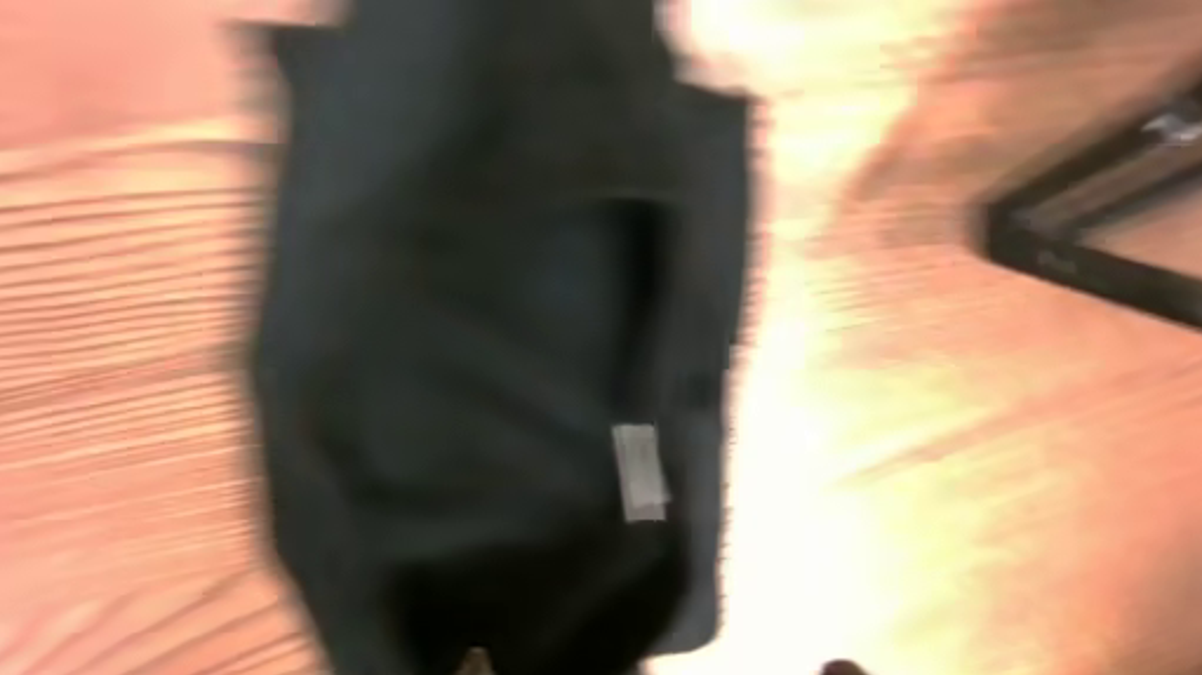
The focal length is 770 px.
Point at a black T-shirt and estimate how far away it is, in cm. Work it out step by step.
Position in the image: (490, 346)
Edges: (255, 389), (722, 427)
Size in the image = sqrt((722 - 255)^2 + (427 - 389)^2) = 469 px
Actual size: about 17.3 cm
Distance = focal length * actual size / size in the image = 770 * 17.3 / 469 = 28.4 cm
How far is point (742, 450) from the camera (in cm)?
31.3
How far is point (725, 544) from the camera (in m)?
0.330
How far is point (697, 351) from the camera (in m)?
0.282
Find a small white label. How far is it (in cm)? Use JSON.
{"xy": [640, 471], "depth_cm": 28.7}
